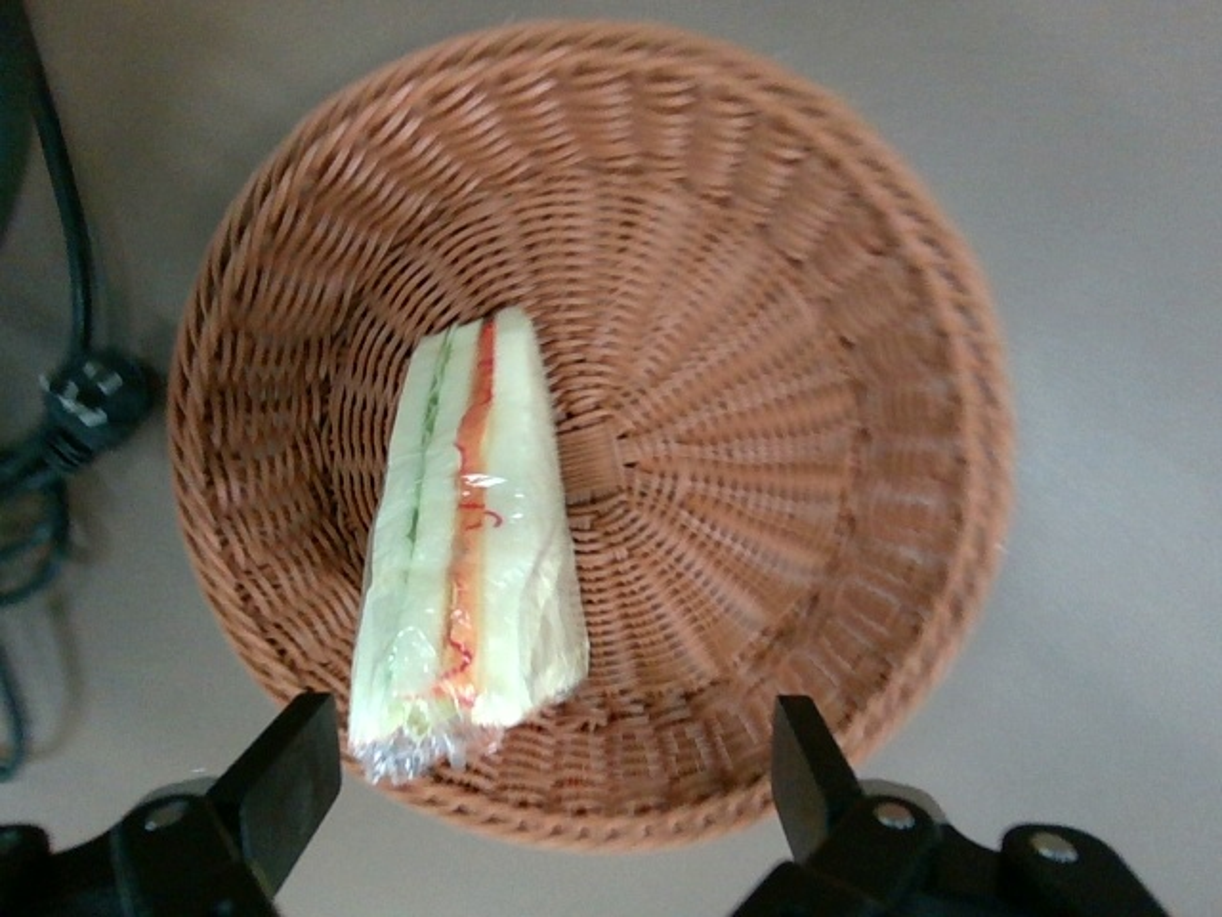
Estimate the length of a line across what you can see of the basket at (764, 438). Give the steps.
Physical span: about 28.9 cm
Edge pixels: (264, 166), (921, 694)
Span in the image = sqrt((921 - 264)^2 + (694 - 166)^2) = 843 px
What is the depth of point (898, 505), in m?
0.274
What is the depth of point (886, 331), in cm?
26.2
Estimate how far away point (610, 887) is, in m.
0.351
